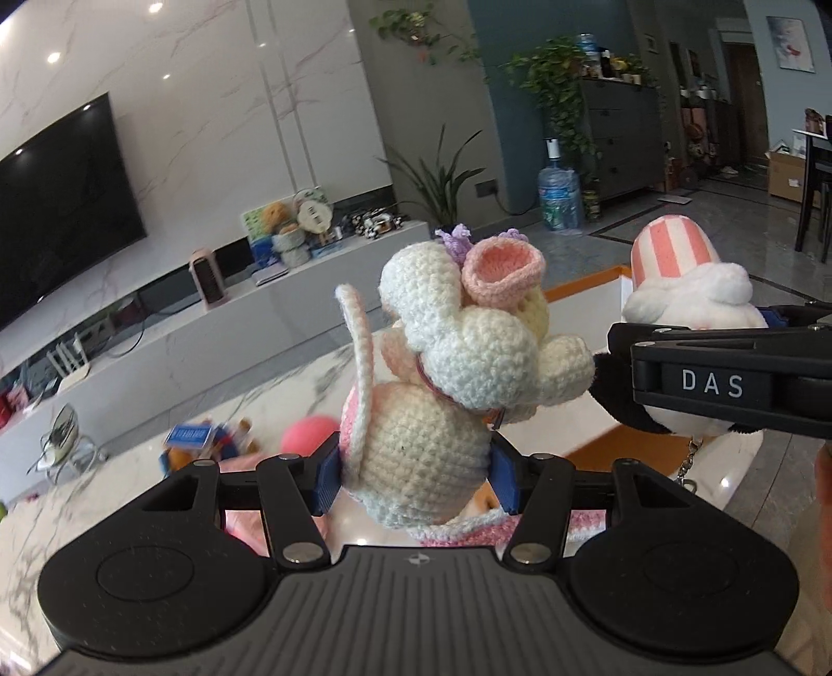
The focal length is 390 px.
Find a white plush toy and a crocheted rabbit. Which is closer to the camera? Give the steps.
White plush toy: pixel (683, 285), depth ≈ 13.5 cm
Crocheted rabbit: pixel (414, 435), depth ≈ 11.0 cm
Compare the depths: 11.0 < 13.5
Closer to the camera: crocheted rabbit
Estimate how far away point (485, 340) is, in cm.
9.9
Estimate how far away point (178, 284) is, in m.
1.478
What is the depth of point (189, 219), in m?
1.402
